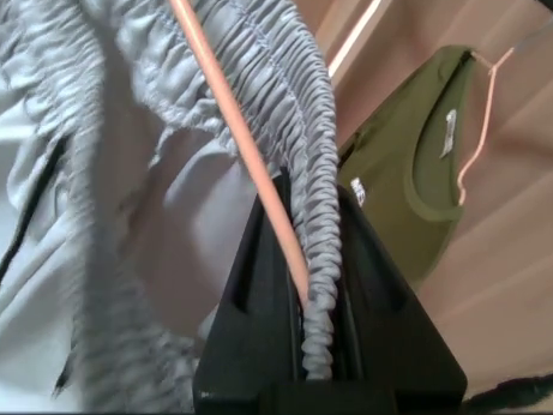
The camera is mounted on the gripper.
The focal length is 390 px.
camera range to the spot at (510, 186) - 57.0 centimetres
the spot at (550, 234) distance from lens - 55.6 centimetres
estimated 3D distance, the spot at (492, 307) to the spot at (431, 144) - 37.3 centimetres
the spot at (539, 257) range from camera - 57.6 centimetres
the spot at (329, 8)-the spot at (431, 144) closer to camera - the spot at (431, 144)
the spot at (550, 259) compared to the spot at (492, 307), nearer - the spot at (550, 259)
